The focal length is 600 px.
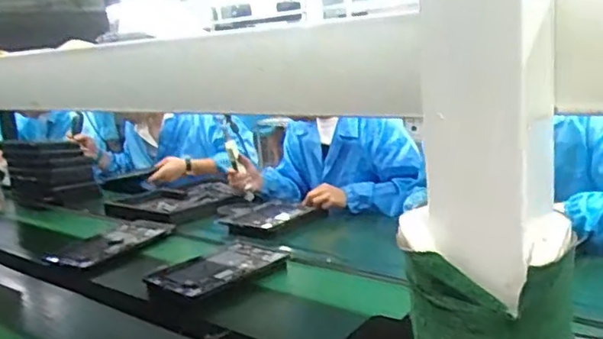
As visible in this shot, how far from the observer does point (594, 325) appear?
880 mm

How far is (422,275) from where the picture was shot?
0.801 feet

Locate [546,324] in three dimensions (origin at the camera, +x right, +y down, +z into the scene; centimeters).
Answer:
(9.2, 5.8, 22.6)

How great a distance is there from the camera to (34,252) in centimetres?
182.7

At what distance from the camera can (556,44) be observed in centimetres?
24.2

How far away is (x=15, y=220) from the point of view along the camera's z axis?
175.2cm

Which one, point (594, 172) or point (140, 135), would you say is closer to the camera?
point (594, 172)

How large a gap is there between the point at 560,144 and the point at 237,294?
0.74 metres

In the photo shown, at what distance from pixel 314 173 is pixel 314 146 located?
8.3cm

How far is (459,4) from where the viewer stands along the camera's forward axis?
242 mm

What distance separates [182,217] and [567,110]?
1441 mm

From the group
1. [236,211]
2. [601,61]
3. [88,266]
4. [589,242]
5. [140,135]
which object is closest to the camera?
[601,61]

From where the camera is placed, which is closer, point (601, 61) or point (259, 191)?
point (601, 61)

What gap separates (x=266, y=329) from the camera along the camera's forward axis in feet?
4.12

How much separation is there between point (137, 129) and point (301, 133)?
3.094ft

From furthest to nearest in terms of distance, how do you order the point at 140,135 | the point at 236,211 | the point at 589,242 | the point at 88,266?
the point at 140,135, the point at 236,211, the point at 88,266, the point at 589,242

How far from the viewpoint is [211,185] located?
1.98 metres

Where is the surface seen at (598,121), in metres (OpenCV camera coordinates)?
(0.600, -0.098, 1.217)

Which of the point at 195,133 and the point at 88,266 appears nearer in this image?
the point at 88,266

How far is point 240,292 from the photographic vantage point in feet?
3.88

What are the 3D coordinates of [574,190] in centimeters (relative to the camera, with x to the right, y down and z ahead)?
(57.3, 4.4, 126.2)

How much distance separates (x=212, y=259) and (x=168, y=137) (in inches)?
46.97

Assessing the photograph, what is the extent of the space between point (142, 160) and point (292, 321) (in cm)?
156.0
